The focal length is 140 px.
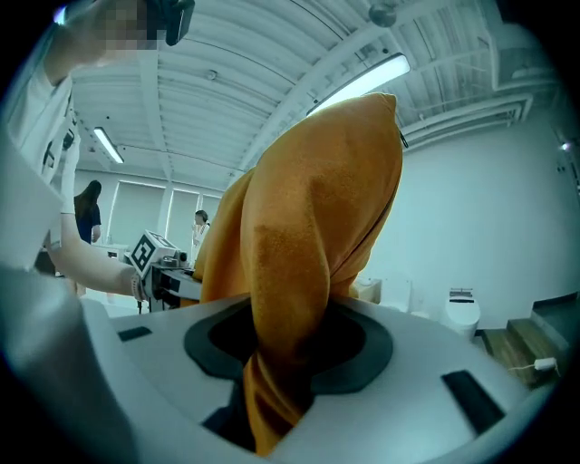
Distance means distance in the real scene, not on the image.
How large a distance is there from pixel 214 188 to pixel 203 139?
6.136 ft

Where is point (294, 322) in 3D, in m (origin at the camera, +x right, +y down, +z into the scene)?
(0.003, 0.058, 0.074)

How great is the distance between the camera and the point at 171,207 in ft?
10.387

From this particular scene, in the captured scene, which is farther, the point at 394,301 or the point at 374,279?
the point at 374,279

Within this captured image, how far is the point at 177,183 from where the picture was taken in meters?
3.240

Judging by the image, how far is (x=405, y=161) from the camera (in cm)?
158.0

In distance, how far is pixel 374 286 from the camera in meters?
1.548

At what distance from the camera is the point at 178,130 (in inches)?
64.28

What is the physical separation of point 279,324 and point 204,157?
341.9 cm

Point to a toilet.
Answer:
(460, 308)

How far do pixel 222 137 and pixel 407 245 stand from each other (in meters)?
3.342

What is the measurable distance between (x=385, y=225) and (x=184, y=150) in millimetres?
3933

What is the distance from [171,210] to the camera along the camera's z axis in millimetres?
3165

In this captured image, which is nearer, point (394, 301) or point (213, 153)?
point (394, 301)

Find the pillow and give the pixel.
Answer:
(317, 227)

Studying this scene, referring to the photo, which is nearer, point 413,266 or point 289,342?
point 289,342

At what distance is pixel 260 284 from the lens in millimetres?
74

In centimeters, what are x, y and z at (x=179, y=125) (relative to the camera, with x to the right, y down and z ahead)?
(-178.8, -165.2, 155.0)

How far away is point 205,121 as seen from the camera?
1.605m
